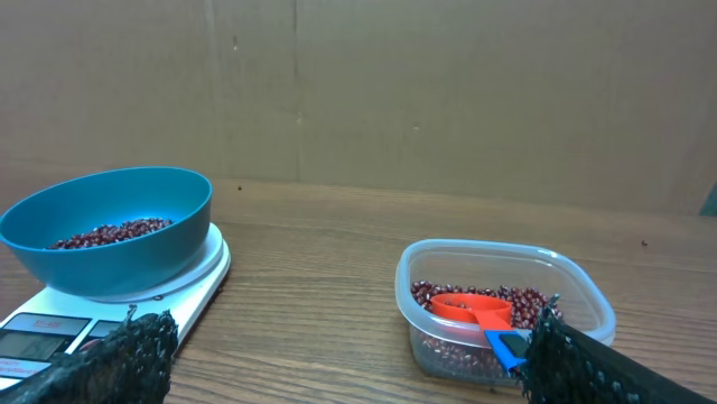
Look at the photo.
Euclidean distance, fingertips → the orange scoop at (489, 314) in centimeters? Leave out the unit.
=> 19.8
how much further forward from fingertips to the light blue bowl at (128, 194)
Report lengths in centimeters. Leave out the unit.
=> 29.9
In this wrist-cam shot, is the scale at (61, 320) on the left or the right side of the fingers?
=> left
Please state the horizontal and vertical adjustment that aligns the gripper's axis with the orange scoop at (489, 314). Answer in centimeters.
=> right 9.5, down 11.2
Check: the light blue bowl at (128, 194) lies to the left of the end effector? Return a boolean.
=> true
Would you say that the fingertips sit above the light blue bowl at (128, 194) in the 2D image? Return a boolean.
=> false
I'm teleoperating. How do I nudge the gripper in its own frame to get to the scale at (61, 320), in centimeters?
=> left 25.4, down 15.1, forward 16.5
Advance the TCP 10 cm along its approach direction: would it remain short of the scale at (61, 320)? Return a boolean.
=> true
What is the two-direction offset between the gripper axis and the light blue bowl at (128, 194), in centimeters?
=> left 25.8, down 9.2
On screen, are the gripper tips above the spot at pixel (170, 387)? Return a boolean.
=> true
